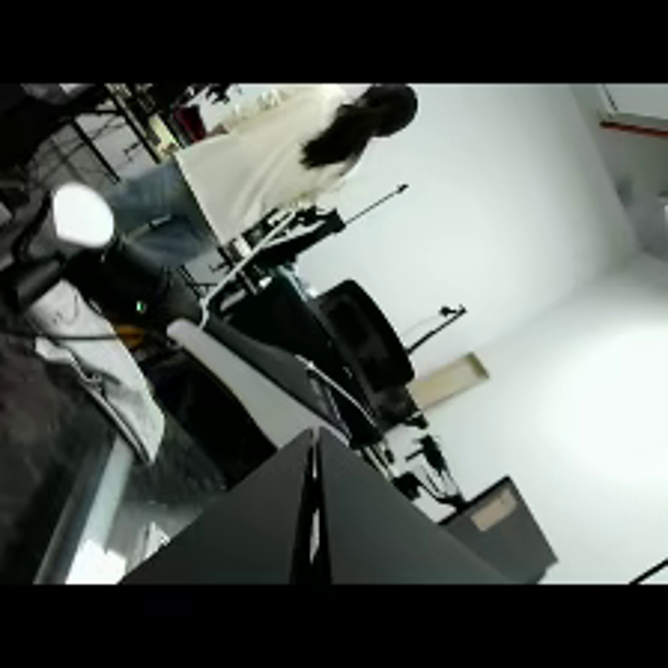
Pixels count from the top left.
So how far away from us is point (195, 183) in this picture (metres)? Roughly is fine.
2.5
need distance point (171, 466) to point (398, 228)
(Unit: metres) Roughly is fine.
4.6
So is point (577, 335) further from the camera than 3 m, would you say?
yes
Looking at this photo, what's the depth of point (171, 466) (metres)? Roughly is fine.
1.2
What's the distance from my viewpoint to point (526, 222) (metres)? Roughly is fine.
5.7
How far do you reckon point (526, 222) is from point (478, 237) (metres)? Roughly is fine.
0.4
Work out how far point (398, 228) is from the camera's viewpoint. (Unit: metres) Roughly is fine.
5.6
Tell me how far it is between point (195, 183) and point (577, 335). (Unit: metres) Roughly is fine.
4.0
